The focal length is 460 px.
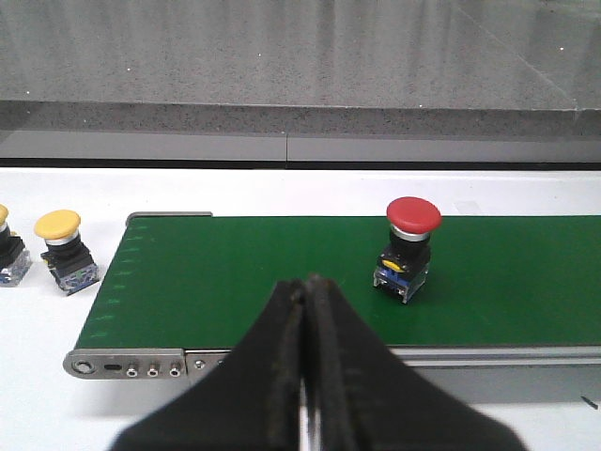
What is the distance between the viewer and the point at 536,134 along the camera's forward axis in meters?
0.61

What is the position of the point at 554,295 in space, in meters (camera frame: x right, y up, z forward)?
(0.200, -0.072, 0.366)

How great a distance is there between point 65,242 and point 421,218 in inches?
12.26

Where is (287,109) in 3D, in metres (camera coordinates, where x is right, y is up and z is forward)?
(-0.017, 0.121, 0.584)

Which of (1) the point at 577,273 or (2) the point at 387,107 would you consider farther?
(2) the point at 387,107

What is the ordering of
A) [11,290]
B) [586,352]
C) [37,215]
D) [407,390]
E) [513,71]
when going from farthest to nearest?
[513,71] > [37,215] > [11,290] > [586,352] > [407,390]

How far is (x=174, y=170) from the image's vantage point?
62.9 cm

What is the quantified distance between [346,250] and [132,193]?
31.3 centimetres

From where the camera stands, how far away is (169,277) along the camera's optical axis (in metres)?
0.37

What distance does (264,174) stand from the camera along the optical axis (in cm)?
63.1

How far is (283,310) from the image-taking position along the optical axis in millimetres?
98

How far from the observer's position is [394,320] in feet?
1.13

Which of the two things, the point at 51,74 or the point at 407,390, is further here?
the point at 51,74

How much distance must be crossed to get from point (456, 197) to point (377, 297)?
0.29 m

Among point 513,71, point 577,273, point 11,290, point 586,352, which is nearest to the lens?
point 586,352

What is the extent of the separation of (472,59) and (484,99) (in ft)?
0.53

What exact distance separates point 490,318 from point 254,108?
14.67 inches

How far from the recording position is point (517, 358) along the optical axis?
333mm

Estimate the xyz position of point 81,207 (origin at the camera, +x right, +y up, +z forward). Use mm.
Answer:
(-264, -3, 557)

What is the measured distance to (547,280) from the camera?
380 millimetres

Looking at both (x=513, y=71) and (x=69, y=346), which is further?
(x=513, y=71)

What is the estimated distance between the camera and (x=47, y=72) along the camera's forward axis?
2.101 feet
